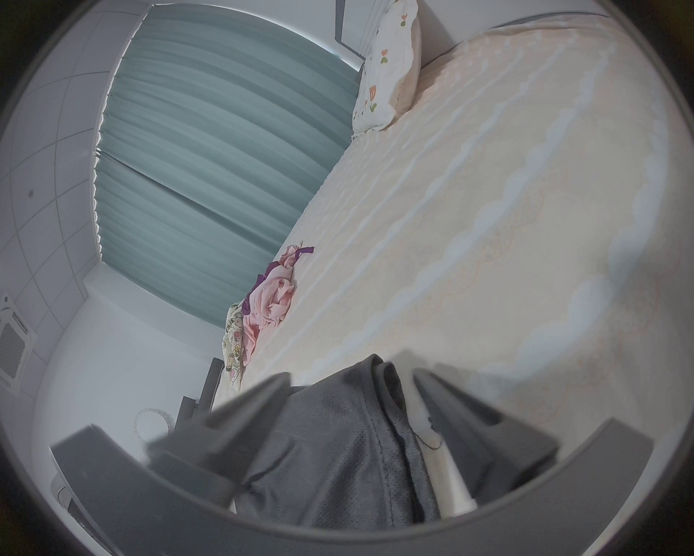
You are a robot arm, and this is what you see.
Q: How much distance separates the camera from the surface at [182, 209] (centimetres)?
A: approximately 133.0 centimetres
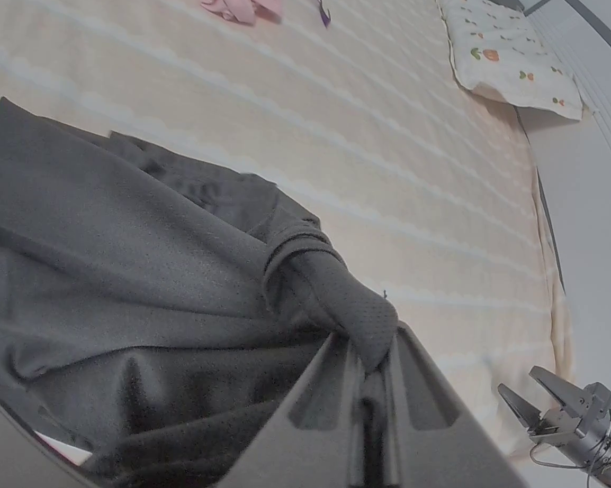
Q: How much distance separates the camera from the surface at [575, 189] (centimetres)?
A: approximately 47.3 centimetres
